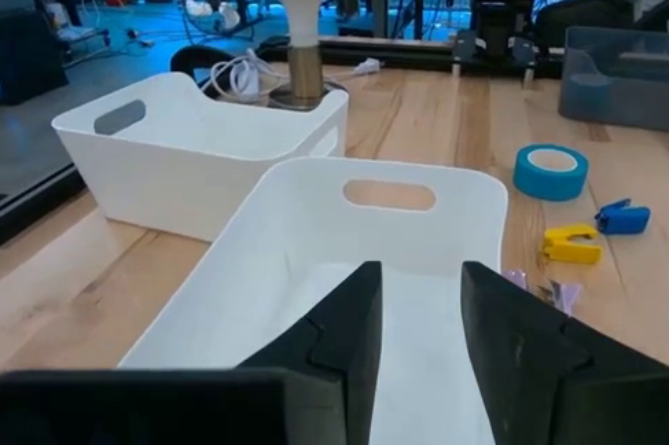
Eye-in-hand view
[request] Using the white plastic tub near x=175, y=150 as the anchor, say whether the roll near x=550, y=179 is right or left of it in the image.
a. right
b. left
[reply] a. right
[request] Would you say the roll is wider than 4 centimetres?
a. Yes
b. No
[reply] a. Yes
